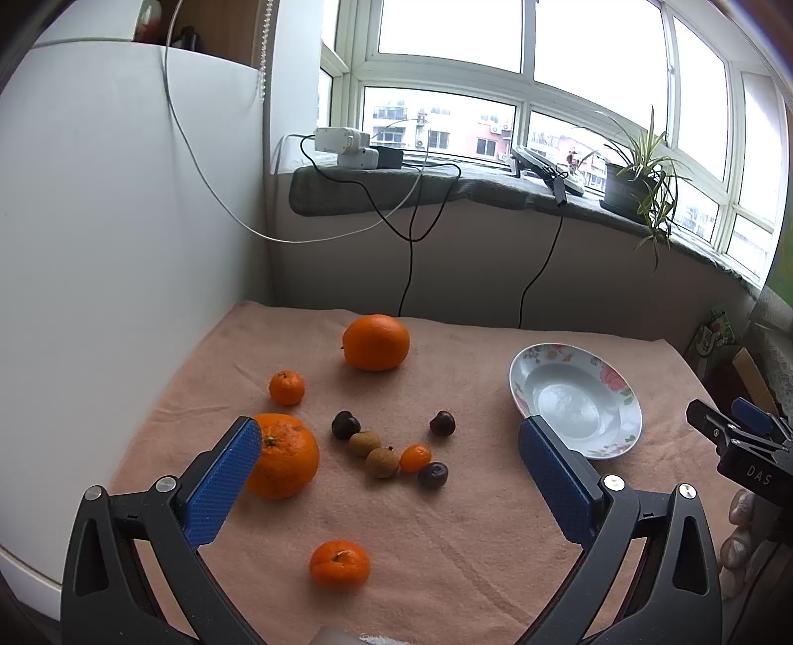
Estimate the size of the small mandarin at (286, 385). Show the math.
Real size: about 3.7 cm
Endpoints: (286, 370), (286, 407)
Size in pixels = 407 - 370 = 37 px
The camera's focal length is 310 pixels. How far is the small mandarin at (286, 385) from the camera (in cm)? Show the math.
Distance from the camera = focal length * real size / size in pixels = 310 * 3.7 / 37 = 31.0 cm
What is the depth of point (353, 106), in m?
0.958
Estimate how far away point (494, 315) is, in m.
0.574
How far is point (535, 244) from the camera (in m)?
0.495
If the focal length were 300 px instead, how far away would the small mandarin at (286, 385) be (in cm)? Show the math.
Distance from the camera = focal length * real size / size in pixels = 300 * 3.7 / 37 = 30.0 cm
